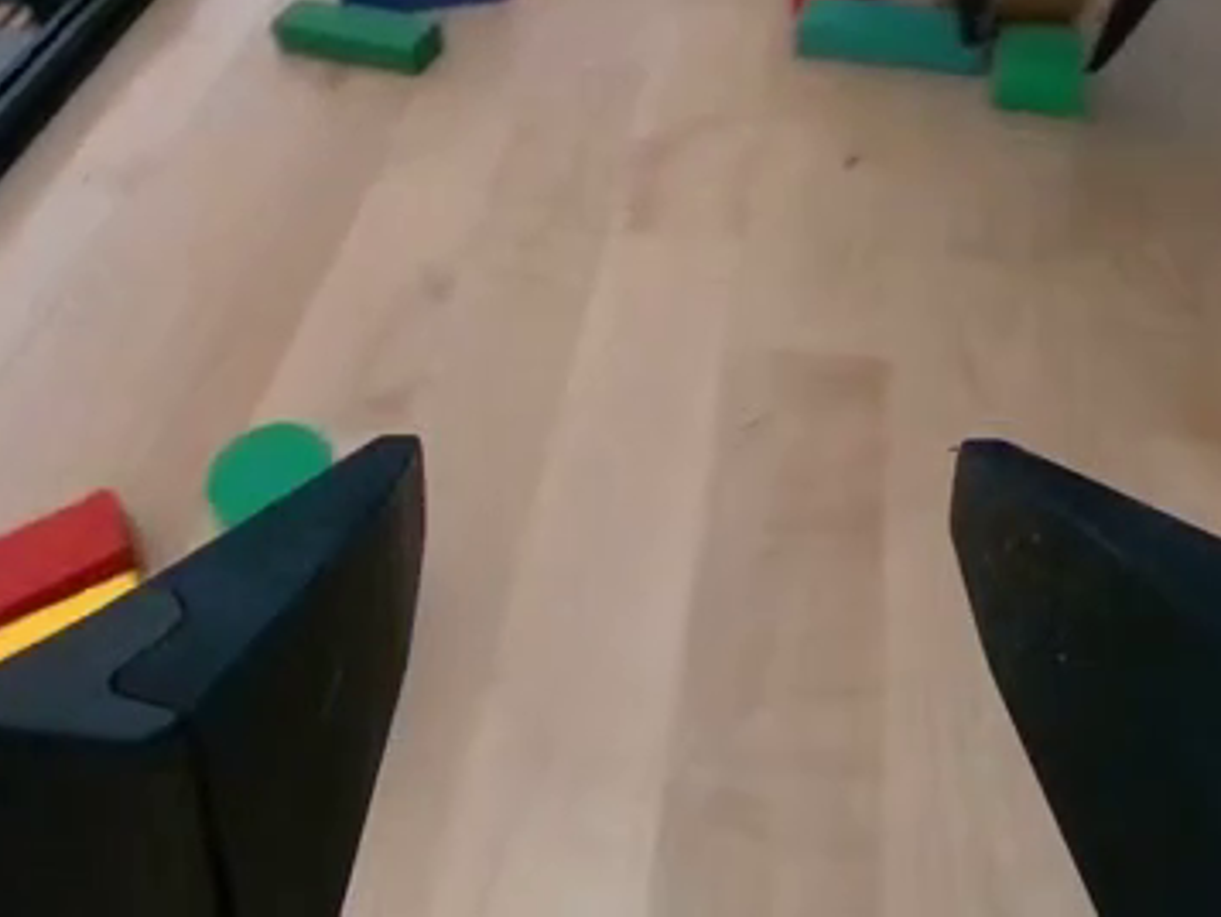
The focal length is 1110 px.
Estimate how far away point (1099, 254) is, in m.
0.350
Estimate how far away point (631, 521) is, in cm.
30.1
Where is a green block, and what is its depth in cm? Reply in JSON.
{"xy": [377, 39], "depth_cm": 46.1}
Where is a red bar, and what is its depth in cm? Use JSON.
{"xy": [66, 552], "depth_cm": 29.5}
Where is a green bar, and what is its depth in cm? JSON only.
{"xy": [1038, 83], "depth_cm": 39.8}
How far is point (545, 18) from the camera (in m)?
0.483
